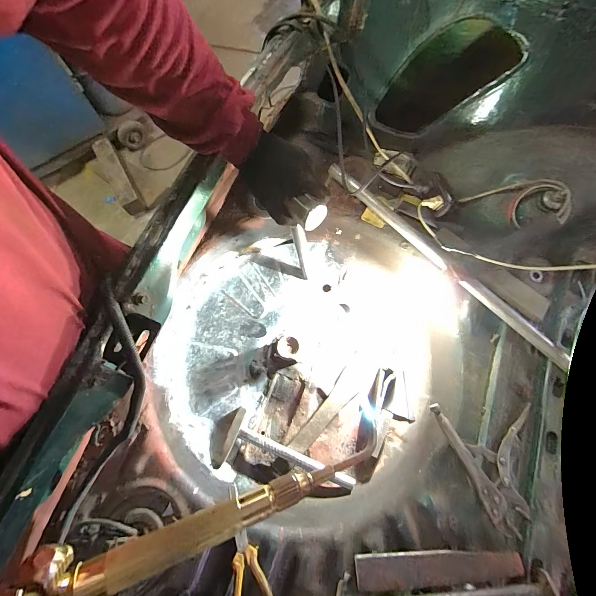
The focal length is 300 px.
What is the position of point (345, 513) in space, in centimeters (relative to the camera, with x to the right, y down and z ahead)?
(8.6, 39.1, 54.2)

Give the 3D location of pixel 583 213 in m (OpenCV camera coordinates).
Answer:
(0.525, -0.154, 0.548)

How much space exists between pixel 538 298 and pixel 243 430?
66.6 centimetres

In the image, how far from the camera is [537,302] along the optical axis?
1.950 ft

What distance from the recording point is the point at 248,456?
0.655 metres

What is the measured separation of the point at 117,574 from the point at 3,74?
2086 mm

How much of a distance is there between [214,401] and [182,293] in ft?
0.831

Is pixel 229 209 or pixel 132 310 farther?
pixel 229 209

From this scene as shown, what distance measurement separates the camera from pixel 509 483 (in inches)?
19.75

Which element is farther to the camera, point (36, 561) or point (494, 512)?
point (494, 512)

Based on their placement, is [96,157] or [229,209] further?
[96,157]

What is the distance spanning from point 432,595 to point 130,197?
1713mm

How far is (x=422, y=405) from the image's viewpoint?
670mm

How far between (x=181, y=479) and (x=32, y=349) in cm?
37.4

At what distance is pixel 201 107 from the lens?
343 mm

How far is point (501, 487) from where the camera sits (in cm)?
49.7

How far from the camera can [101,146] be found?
1634 millimetres

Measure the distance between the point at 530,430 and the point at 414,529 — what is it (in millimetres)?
279

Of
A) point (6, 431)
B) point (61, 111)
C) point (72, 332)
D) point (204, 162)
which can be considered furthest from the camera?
point (61, 111)

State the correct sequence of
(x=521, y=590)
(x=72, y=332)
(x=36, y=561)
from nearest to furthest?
(x=36, y=561) → (x=72, y=332) → (x=521, y=590)

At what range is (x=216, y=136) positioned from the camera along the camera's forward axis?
36.4 cm

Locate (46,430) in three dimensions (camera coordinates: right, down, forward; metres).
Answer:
(-0.271, 0.143, 0.322)

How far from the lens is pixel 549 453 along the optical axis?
20.95 inches
